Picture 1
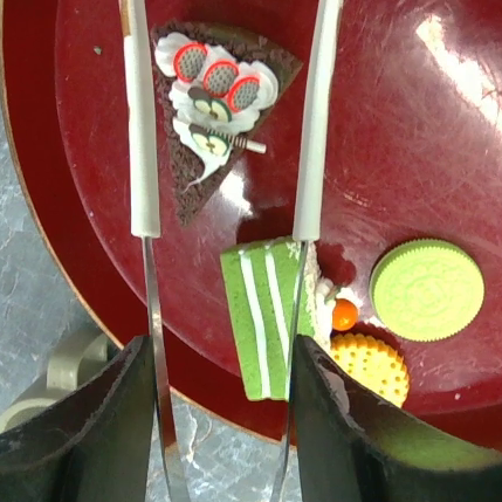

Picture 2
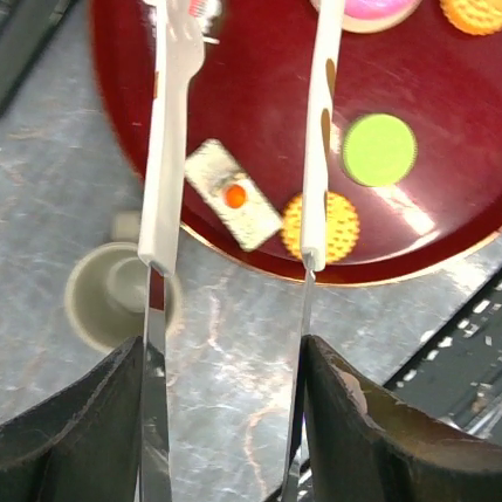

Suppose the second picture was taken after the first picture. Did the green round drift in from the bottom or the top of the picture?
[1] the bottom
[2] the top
[1] the bottom
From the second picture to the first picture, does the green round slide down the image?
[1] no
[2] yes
[2] yes
